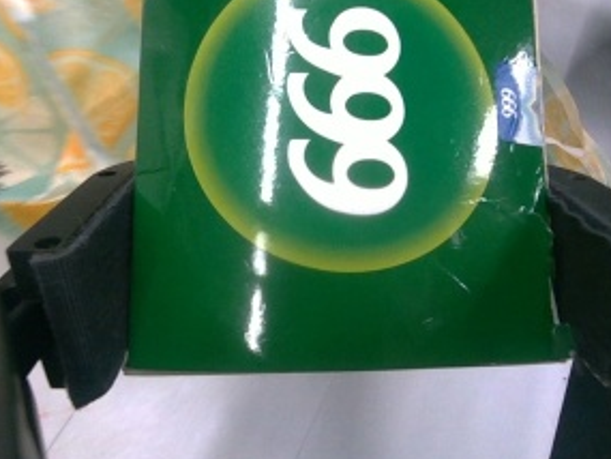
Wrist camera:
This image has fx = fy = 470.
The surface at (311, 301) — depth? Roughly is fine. about 69 mm
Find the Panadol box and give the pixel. I can't see the Panadol box here.
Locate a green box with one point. (337, 179)
